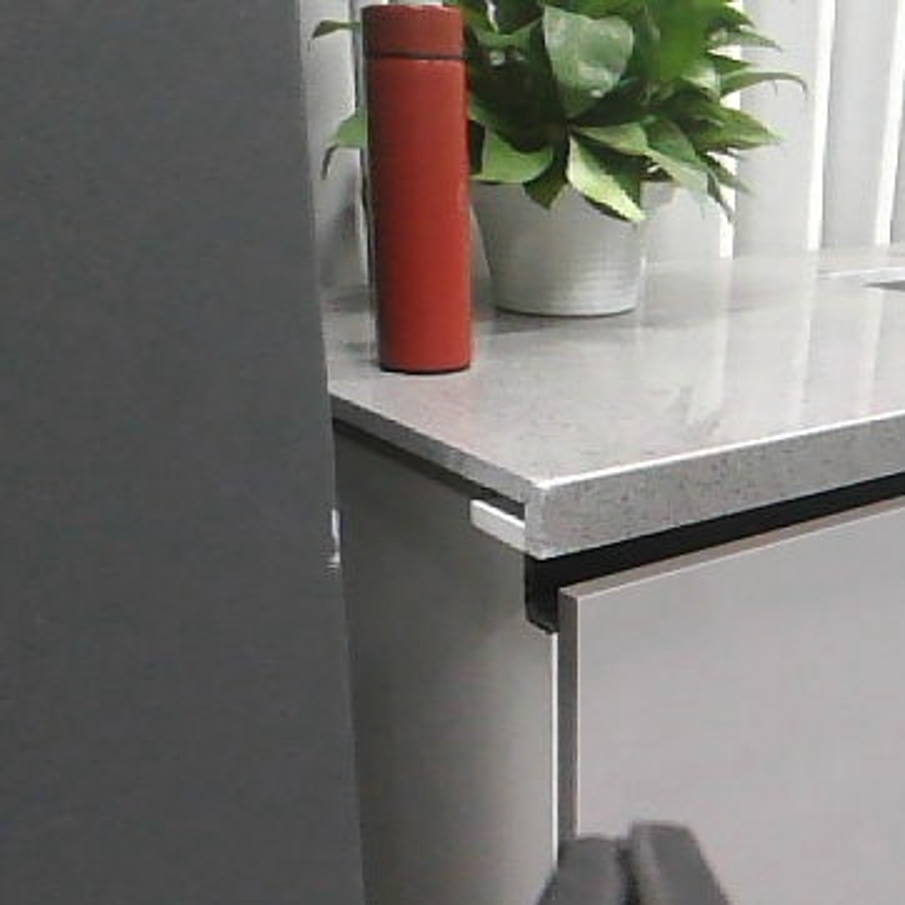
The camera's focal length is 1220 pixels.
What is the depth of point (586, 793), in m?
0.713
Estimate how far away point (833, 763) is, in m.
0.859
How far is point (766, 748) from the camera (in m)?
0.804
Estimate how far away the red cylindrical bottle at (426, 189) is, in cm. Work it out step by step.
Real size: about 6.6 cm
Edge pixels: (369, 191), (469, 188)
Apparent size = sqrt((469 - 369)^2 + (191 - 188)^2) = 100 px
Distance = focal length * real size / apparent size = 1220 * 6.6 / 100 = 80.5 cm
